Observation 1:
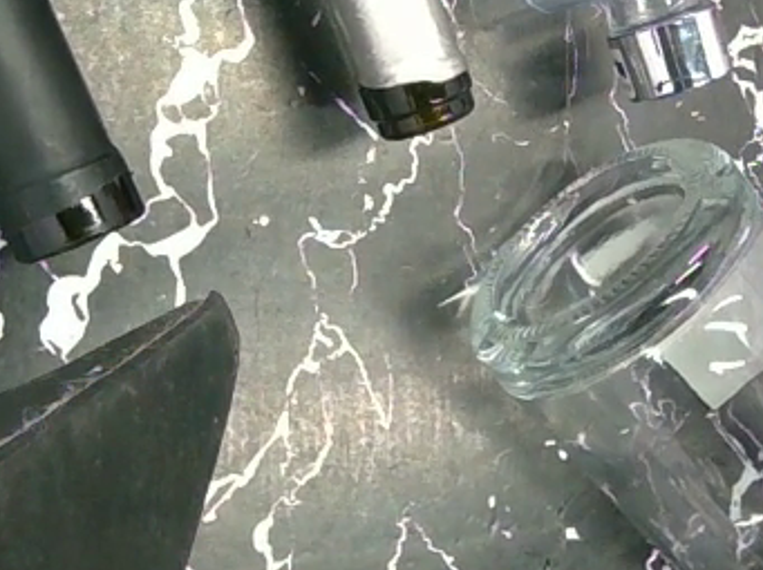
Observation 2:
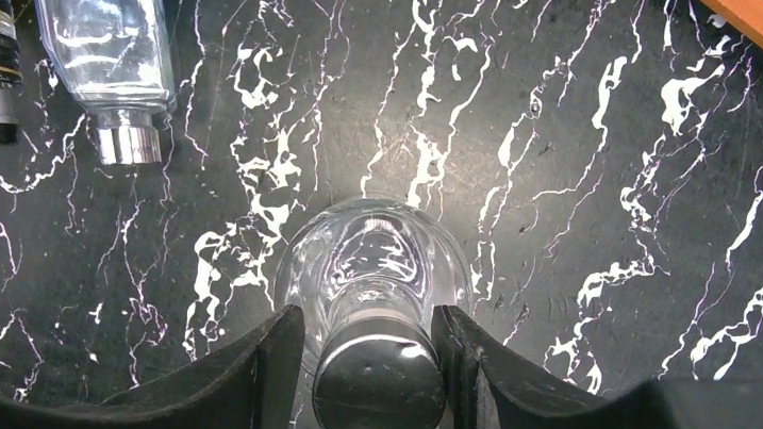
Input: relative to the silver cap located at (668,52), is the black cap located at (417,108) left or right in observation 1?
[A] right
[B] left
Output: [B]
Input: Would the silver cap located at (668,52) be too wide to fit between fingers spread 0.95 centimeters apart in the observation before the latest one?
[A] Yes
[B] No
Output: [A]
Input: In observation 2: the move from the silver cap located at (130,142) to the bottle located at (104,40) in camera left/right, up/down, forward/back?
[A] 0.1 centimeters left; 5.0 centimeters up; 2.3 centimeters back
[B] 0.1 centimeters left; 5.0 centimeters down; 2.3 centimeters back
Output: [A]
